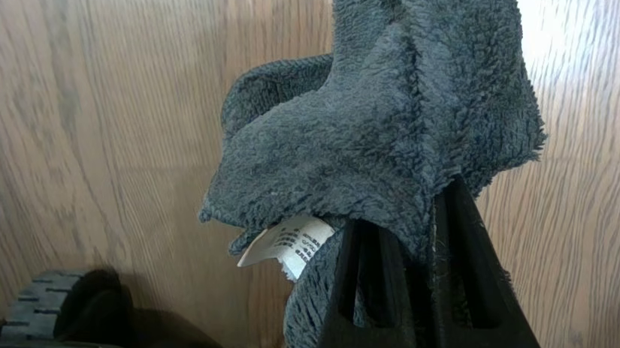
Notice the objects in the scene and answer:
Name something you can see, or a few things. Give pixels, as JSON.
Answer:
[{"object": "small white tag", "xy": [284, 243]}, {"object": "fluffy dark grey cloth", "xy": [382, 111]}]

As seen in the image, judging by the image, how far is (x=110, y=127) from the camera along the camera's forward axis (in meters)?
0.553

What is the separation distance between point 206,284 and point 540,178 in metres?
0.401

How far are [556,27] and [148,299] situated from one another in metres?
0.549

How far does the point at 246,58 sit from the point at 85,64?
0.171 meters

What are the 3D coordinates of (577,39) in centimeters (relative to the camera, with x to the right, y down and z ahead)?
(26.9, -13.6, 46.1)

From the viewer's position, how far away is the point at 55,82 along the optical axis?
549mm

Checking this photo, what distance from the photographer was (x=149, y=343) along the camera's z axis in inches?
24.28

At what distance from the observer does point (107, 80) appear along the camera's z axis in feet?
1.772

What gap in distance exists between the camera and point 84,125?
0.557 m

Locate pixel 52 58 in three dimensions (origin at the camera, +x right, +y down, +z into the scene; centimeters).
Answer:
(-26.4, -12.0, 54.3)

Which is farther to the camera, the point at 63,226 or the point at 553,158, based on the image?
the point at 63,226

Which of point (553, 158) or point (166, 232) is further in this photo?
point (166, 232)

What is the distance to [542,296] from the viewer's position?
1.741ft

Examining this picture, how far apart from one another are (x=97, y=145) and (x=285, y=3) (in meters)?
0.259

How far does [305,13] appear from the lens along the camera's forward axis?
0.489m

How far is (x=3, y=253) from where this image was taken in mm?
612
